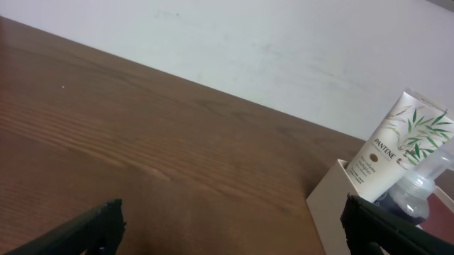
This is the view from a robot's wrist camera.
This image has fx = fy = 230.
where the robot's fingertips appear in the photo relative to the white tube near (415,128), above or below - below
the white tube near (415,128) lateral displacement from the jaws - right: 8in
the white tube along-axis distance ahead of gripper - 6in
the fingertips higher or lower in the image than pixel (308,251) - higher
